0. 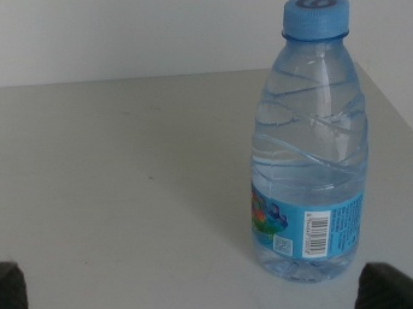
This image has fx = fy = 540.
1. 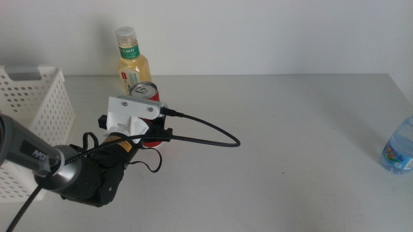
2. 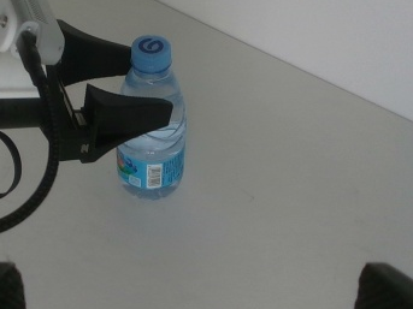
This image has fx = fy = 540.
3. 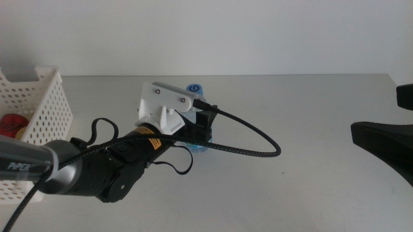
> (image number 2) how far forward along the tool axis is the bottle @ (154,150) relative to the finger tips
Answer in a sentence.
The gripper's remaining advance to be level with the bottle @ (154,150) is 338mm.
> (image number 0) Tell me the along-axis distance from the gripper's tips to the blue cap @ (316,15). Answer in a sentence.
In the gripper's forward direction, the gap from the tips to the blue cap @ (316,15) measures 170mm.
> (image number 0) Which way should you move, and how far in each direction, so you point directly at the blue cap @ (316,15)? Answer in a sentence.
To aim the arm at the blue cap @ (316,15), jog it 66mm right and 42mm up.
